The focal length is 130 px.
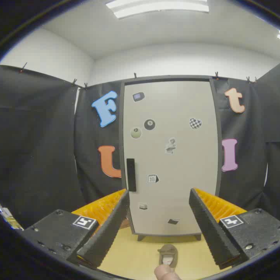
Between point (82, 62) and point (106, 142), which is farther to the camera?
point (82, 62)

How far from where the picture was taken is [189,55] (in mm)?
1272

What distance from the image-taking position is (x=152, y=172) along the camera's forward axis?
0.445 m

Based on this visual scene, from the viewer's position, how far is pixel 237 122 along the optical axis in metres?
0.809

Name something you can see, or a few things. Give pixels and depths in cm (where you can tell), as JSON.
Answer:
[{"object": "tall pale shoe cabinet", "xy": [171, 155], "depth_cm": 43.0}, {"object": "brown shoe", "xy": [168, 255]}, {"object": "yellowish floor", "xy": [133, 252]}, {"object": "dark vertical handle", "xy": [131, 174], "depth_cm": 44.6}]

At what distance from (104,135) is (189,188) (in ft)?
2.891

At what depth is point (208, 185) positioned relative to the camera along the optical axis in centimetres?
38.8

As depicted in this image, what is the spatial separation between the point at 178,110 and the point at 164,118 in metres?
0.059

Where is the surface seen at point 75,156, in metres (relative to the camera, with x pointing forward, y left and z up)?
(1.142, 0.642, -0.173)

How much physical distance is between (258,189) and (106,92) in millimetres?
1814

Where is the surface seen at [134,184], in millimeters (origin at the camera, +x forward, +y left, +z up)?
(443, 21, -187)

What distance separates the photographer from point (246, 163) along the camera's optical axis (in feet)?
2.495

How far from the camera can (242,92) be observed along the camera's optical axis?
800mm

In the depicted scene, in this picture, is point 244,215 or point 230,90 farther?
point 230,90

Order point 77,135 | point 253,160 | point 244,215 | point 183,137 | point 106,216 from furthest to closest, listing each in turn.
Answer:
point 77,135, point 253,160, point 183,137, point 106,216, point 244,215

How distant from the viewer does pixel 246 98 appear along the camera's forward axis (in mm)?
789

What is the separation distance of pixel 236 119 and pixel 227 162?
0.419 metres

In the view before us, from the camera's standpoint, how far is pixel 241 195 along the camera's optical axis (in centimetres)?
73.7
